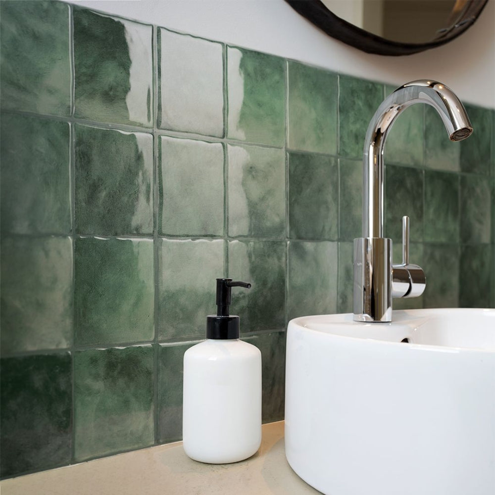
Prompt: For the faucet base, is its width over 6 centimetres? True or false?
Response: False.

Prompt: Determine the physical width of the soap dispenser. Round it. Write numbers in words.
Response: Seven centimetres.

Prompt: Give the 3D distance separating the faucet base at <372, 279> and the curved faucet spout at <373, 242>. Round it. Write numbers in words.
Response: Four centimetres.

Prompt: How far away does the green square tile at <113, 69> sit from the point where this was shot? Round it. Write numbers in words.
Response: Seventy-four centimetres.

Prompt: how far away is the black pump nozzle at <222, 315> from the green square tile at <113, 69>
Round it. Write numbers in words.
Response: Twenty-seven centimetres.

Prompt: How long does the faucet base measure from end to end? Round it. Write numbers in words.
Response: Nine centimetres.

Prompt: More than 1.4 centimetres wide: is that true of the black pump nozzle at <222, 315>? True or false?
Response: True.

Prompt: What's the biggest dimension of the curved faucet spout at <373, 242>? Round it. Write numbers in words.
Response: Twenty-five centimetres.

